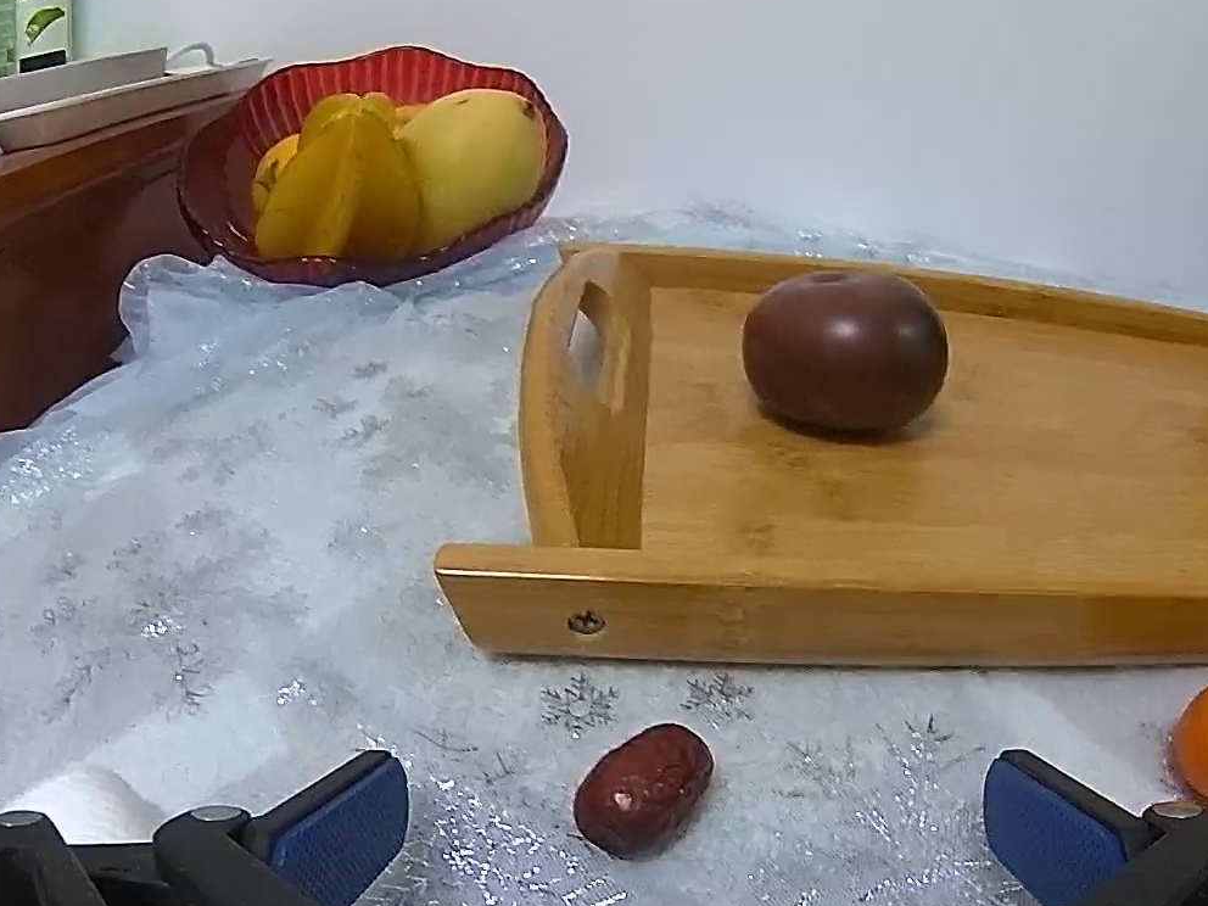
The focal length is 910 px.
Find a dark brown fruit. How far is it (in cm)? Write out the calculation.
Pixel: (844, 352)
Edges: (742, 355), (948, 355)
Size in the image = 948 - 742 = 206 px
Physical size ≈ 6.5 cm
Distance from the camera = focal length · physical size / size in the image = 910 · 6.5 / 206 = 28.7 cm
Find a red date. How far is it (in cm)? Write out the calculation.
Pixel: (643, 787)
Edges: (605, 754), (685, 827)
Size in the image = √((685 - 605)² + (827 - 754)²) = 108 px
Physical size ≈ 2.0 cm
Distance from the camera = focal length · physical size / size in the image = 910 · 2.0 / 108 = 16.9 cm
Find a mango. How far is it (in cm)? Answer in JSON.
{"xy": [473, 160], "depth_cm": 41.1}
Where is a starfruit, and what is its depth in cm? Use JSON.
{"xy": [339, 190], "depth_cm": 37.6}
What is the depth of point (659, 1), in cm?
60.6
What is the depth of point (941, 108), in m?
0.658
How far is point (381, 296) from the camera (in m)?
0.393
